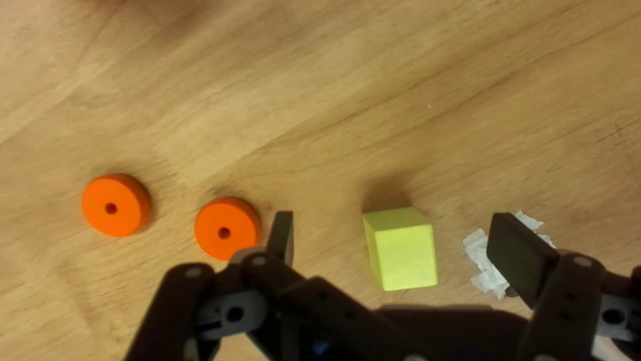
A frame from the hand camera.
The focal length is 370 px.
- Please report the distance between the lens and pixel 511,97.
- 186 millimetres
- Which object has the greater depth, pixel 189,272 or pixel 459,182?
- pixel 459,182
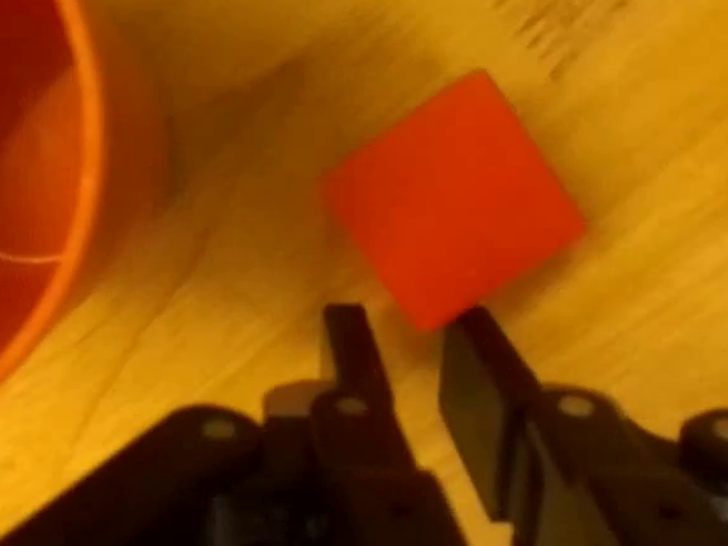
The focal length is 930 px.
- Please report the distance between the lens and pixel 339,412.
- 127 millimetres
